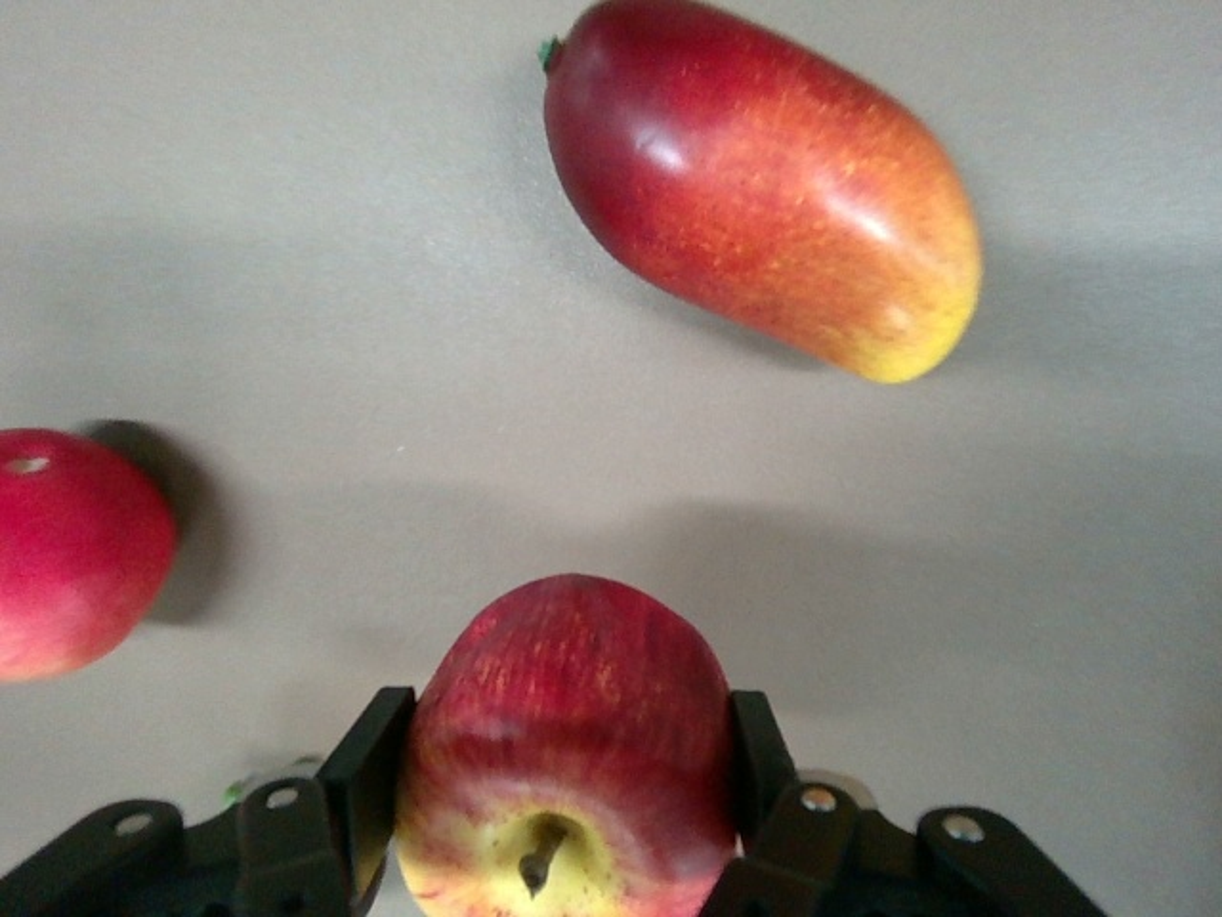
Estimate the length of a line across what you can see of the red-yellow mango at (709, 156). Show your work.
Actual size ≈ 11.4 cm
Edge pixels: (547, 75), (978, 291)
Apparent size = √((978 - 547)² + (291 - 75)²) = 482 px
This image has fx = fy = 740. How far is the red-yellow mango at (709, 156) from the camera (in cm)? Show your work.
Depth = focal length · actual size / apparent size = 740 · 11.4 / 482 = 17.5 cm
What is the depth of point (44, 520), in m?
0.22
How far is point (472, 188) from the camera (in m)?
0.22
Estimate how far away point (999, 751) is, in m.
0.25
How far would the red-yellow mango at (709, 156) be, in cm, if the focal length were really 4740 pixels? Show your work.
Depth = focal length · actual size / apparent size = 4740 · 11.4 / 482 = 112.1 cm
